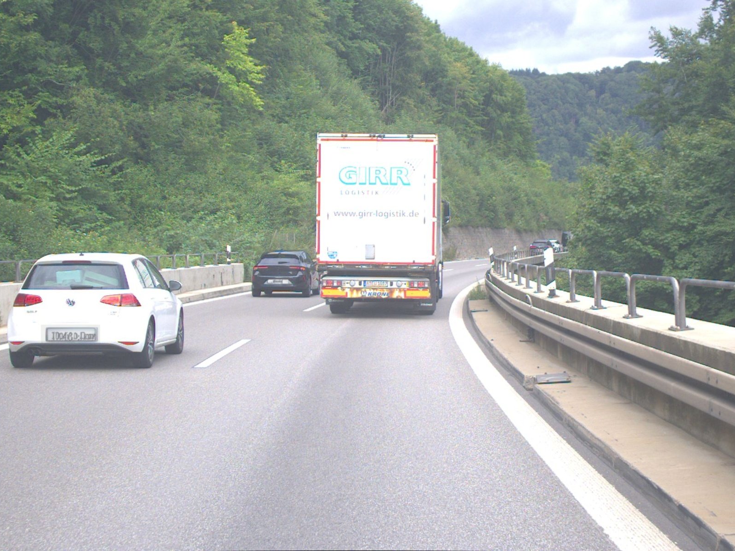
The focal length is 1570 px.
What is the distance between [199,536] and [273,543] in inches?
15.4

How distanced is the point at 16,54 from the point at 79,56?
578cm

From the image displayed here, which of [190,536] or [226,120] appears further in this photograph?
[226,120]

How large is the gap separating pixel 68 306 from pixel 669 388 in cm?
834

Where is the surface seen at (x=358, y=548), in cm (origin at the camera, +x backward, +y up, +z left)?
(-802, -138, 5)

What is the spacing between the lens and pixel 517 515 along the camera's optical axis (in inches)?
358

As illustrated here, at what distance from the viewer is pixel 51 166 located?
205 ft

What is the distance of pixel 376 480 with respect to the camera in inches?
410

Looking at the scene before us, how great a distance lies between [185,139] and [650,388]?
207 ft

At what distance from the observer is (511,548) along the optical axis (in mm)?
8001

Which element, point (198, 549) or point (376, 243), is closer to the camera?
point (198, 549)

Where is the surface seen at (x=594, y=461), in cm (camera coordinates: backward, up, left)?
(-1137, -133, -164)

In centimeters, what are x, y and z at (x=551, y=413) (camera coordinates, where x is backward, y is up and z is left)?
(-1456, -127, -169)

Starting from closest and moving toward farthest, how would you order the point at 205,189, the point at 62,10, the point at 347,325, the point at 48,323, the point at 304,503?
1. the point at 304,503
2. the point at 48,323
3. the point at 347,325
4. the point at 62,10
5. the point at 205,189

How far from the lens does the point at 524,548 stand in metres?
8.08

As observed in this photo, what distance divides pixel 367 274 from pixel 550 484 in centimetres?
2276

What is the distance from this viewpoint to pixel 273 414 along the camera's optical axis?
14.3 m

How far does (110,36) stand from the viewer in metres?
68.8

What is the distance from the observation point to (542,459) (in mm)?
11318

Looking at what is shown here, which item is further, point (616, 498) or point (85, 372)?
point (85, 372)

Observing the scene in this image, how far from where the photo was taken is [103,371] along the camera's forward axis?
60.5ft

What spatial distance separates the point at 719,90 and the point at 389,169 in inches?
1791

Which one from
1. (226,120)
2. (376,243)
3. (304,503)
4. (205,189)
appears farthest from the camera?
(226,120)
